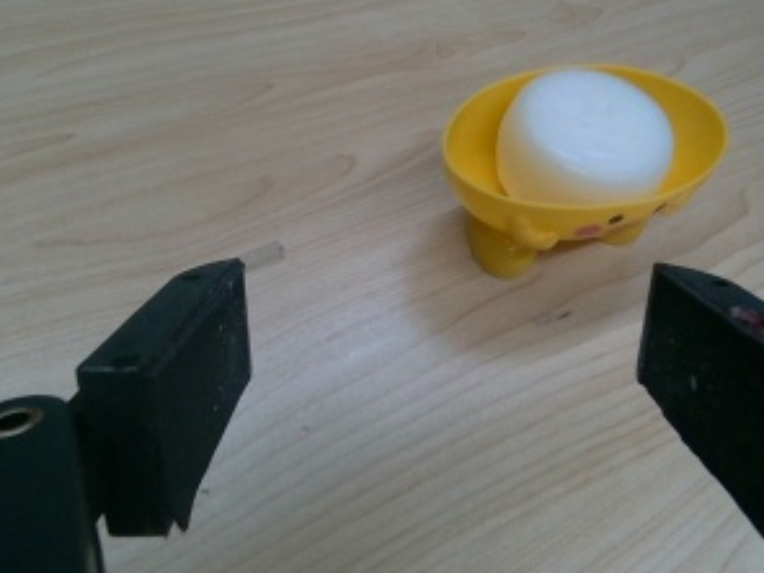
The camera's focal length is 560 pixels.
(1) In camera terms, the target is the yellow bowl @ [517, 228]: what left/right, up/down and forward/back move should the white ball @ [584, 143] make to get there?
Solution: 0.024m to the left, 0.031m down, 0.002m forward
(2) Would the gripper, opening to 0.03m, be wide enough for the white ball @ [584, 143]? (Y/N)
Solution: N
